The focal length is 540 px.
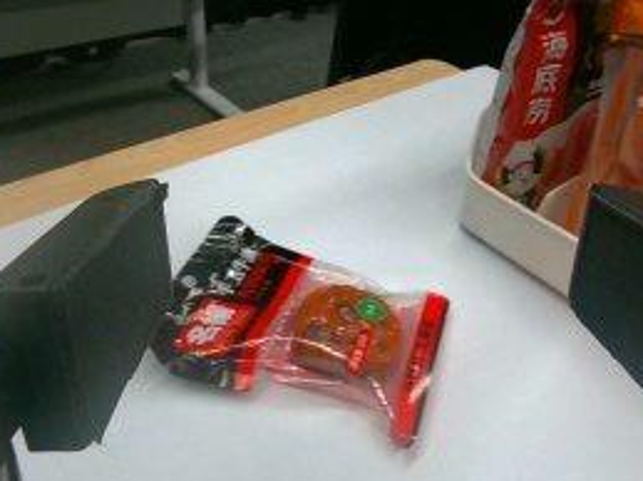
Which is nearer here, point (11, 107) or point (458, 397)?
point (458, 397)

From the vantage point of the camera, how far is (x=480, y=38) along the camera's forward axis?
1356mm

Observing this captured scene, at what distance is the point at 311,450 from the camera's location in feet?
0.845

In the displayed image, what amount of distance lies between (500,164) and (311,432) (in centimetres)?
20.7

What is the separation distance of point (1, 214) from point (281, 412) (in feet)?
0.842

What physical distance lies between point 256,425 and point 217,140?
11.86 inches

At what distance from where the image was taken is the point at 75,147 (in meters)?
1.648

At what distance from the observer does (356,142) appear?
1.591ft

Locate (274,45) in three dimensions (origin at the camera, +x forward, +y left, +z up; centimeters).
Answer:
(236.3, 20.6, 85.5)

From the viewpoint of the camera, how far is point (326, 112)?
55.6cm

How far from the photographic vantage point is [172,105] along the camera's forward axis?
189.3 centimetres

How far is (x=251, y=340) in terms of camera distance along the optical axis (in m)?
0.281

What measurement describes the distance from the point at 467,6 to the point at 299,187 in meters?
1.154

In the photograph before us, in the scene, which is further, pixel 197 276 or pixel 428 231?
pixel 428 231

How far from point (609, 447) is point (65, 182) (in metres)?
0.411

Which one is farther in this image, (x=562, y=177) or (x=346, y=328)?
(x=562, y=177)

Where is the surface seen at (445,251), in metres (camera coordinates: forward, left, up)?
(0.380, -0.088, -0.008)

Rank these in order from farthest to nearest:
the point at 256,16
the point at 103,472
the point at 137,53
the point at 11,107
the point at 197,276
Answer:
1. the point at 256,16
2. the point at 137,53
3. the point at 11,107
4. the point at 197,276
5. the point at 103,472

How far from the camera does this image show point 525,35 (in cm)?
30.4

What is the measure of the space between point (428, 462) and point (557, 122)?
0.743ft

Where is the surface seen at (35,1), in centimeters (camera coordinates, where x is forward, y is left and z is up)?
(150.0, 78.9, 66.3)

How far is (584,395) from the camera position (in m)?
0.295

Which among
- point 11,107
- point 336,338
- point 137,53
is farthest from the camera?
point 137,53
